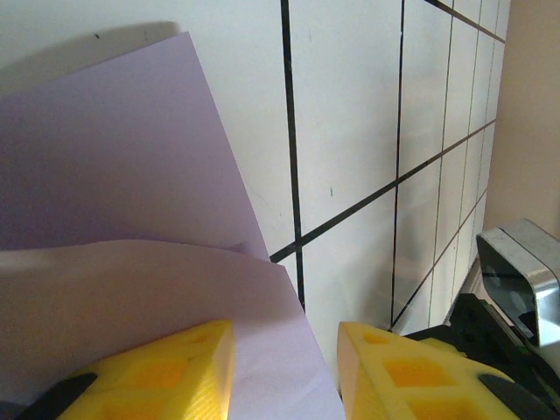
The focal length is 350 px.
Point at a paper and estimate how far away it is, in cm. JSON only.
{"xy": [115, 152], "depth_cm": 6.9}
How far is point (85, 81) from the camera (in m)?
0.063
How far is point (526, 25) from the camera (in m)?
0.479
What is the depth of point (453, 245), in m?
0.367
